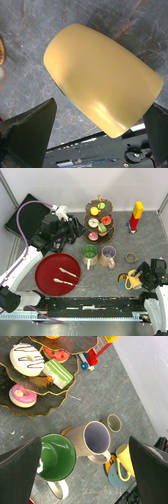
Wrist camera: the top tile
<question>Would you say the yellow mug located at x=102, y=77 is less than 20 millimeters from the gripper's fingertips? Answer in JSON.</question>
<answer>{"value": false}</answer>
